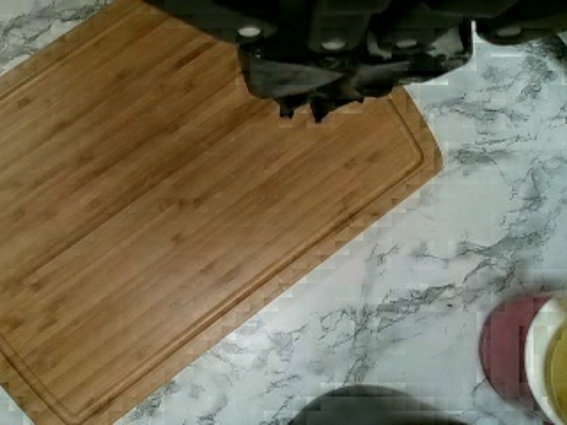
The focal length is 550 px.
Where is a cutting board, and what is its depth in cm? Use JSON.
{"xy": [162, 231], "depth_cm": 45.6}
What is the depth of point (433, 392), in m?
0.46
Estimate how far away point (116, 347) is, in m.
0.44
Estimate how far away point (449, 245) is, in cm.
47.4
